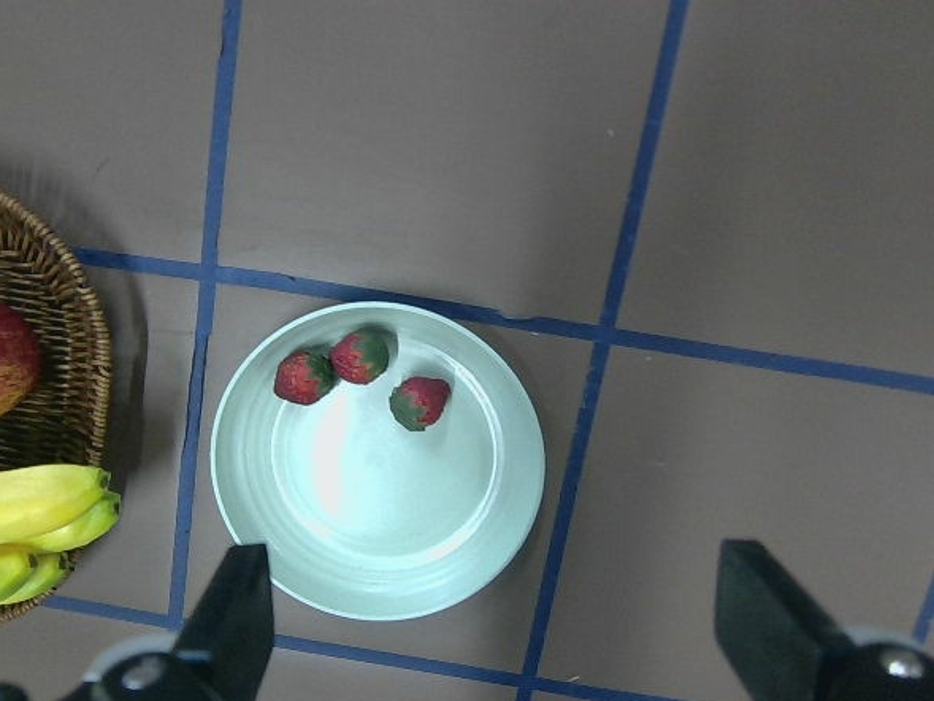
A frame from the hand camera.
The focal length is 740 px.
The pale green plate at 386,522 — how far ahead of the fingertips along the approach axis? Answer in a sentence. Measured along the approach axis, the fingertips are short of the pale green plate at 386,522 by 28.6 cm.
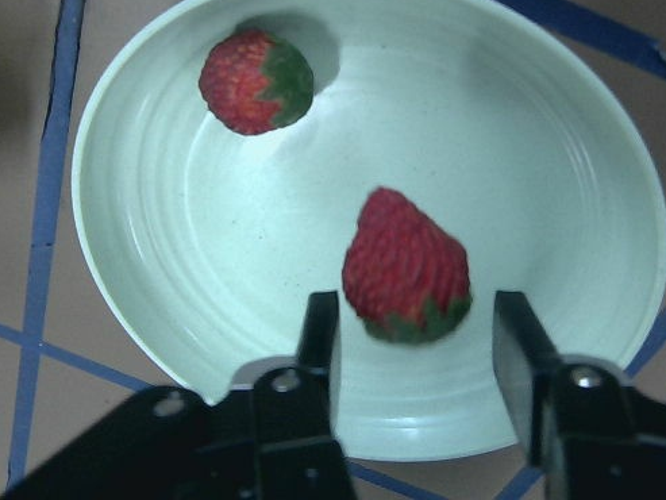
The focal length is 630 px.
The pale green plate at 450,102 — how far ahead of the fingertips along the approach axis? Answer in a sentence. Measured along the approach axis, the fingertips are short of the pale green plate at 450,102 by 4.8 cm.
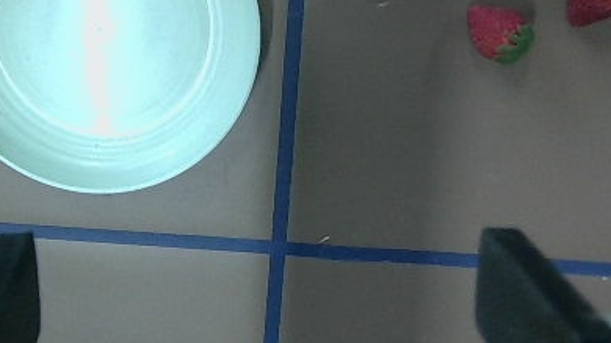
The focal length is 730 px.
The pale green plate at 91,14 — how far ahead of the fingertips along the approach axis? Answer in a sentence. Measured along the approach axis, the fingertips are short of the pale green plate at 91,14 by 29.3 cm.
